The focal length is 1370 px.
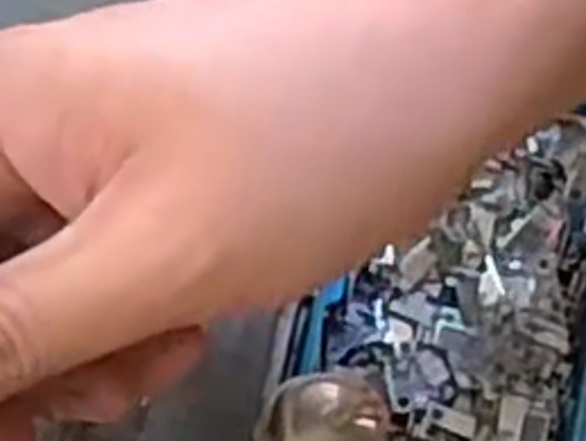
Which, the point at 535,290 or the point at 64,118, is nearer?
the point at 64,118

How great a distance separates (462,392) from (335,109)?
0.146 metres

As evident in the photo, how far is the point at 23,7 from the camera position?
0.337 metres

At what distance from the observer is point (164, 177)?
20.9cm

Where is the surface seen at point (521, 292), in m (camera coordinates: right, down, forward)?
(0.057, 0.018, 0.350)

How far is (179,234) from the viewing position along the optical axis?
0.677ft

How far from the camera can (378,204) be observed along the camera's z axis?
0.222 metres

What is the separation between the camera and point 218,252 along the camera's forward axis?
210mm

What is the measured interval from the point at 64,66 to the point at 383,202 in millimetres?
56

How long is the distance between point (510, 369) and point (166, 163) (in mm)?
161

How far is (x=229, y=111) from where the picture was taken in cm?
21.3

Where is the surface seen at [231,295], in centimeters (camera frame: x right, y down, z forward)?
(-1.0, 1.2, 21.4)

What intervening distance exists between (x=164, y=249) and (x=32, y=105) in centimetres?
3.3

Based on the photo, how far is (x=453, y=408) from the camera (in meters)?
0.343

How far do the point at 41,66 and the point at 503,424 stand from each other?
172 millimetres

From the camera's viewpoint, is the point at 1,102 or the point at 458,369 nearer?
the point at 1,102

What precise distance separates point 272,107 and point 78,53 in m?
0.033

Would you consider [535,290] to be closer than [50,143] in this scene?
No

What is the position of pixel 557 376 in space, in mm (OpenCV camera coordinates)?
(65, 38, 344)

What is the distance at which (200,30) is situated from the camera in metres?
0.220

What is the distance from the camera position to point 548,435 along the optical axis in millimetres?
341
